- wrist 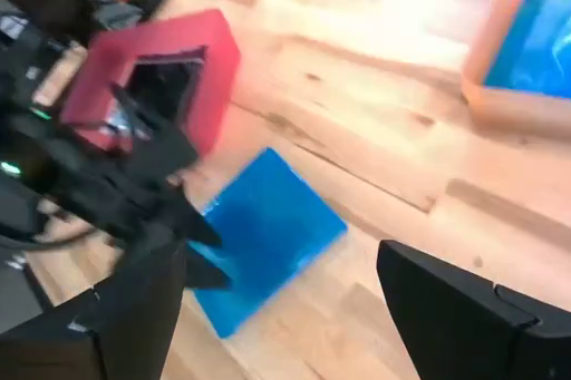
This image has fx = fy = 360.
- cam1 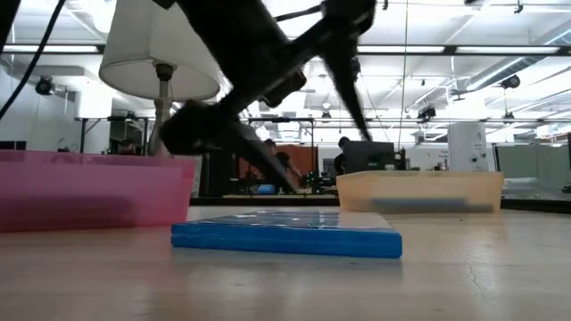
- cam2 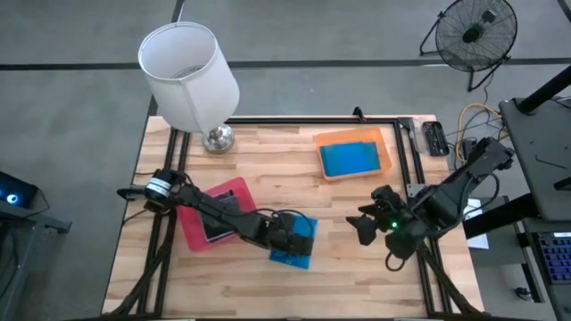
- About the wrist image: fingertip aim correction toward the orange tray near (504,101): right: 189 millimeters, up: 27 millimeters
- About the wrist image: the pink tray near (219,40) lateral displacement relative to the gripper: left: 58 millimeters
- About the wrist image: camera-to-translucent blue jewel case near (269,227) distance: 397 millimeters
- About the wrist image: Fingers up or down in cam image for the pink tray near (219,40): up
